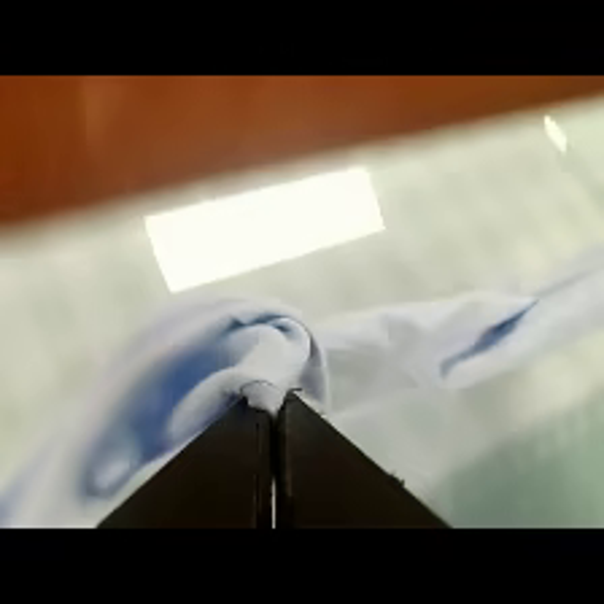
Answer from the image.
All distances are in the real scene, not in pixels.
The direct distance between the point at (467,238) and the point at (524,270) works out to 0.084 m.
From the lens, the point at (521,462) is about 0.689 m away.
The distance between the lens and the point at (467,238) is 0.839 m.
Between the point at (438,262) and the point at (578,179), the one more in the foreground is the point at (438,262).
The point at (524,270) sits 0.838 m from the camera.
